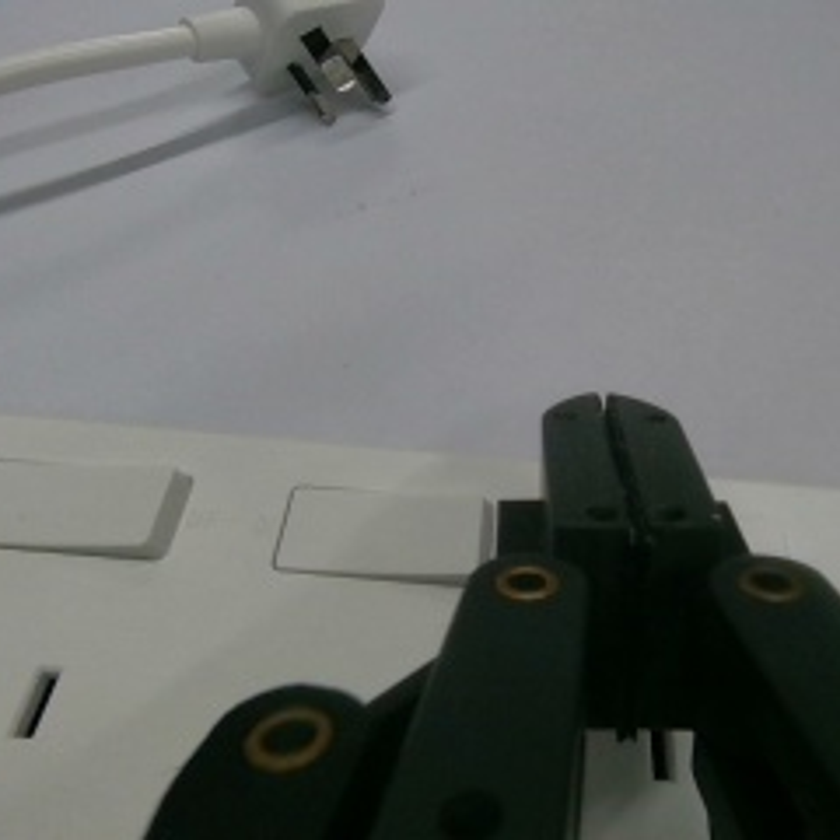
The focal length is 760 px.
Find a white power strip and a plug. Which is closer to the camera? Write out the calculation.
White power strip: at (12, 677), depth ≈ 9.1 cm
Plug: at (299, 54), depth ≈ 20.3 cm
Compare the depths: 9.1 < 20.3
Closer: white power strip
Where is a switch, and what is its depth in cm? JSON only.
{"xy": [57, 509], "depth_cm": 10.4}
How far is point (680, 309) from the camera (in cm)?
18.0
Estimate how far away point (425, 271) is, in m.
0.180
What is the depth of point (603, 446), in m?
0.093
